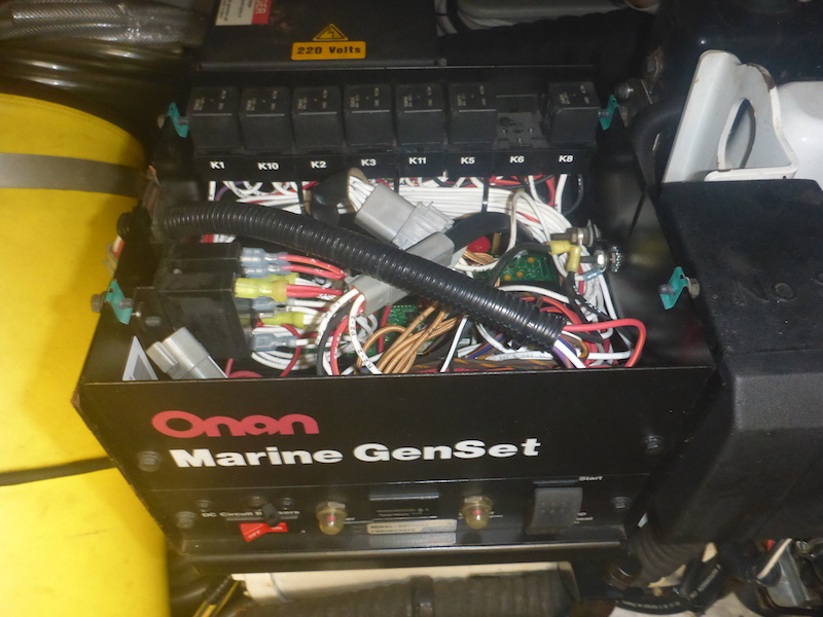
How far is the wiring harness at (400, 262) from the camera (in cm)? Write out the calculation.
Opposite edges: (170, 209), (646, 339)
Real span ≈ 29.0 cm
Span in the image = √((646 - 170)² + (339 - 209)²) = 493 px
Focal length ≈ 670 px
Distance = focal length × real span / span in the image = 670 × 29.0 / 493 = 39.4 cm
